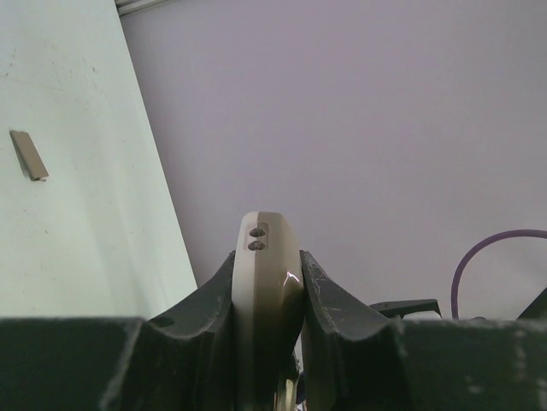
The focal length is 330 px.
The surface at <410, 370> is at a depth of 3.0 cm.
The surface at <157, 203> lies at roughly 68.8 cm from the camera.
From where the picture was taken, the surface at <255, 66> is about 78.1 cm away.
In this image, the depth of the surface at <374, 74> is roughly 75.8 cm.
